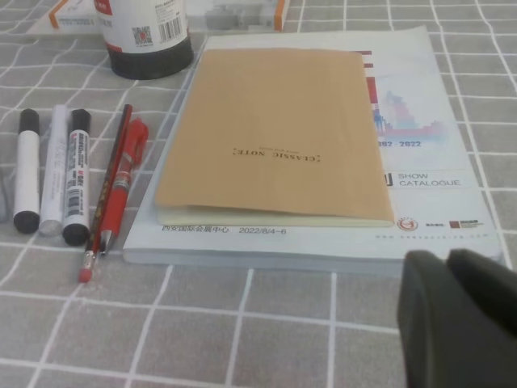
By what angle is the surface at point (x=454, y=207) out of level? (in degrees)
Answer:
roughly 1°
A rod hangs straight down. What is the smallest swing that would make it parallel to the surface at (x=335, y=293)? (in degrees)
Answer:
roughly 90°
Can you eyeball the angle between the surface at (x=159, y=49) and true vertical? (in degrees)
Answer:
roughly 3°
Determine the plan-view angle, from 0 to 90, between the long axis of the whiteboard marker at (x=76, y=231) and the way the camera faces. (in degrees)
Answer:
roughly 11°
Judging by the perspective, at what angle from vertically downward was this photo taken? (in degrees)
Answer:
roughly 49°
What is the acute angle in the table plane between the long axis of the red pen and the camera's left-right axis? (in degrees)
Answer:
roughly 89°
